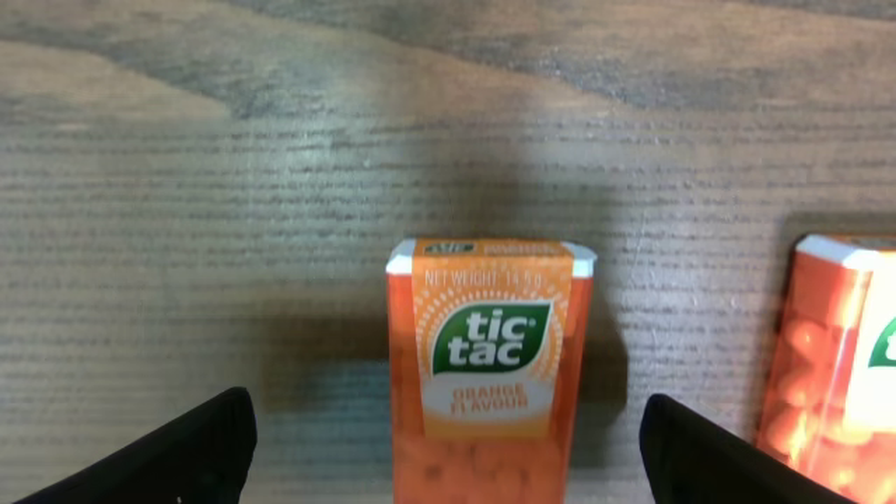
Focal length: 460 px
The distance separating the small candy box near column 490, row 296 from the fingertips is 0.03 m.
